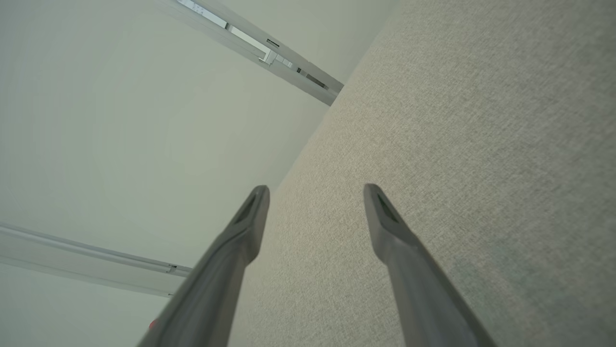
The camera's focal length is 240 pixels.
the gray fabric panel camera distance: 6.0 inches
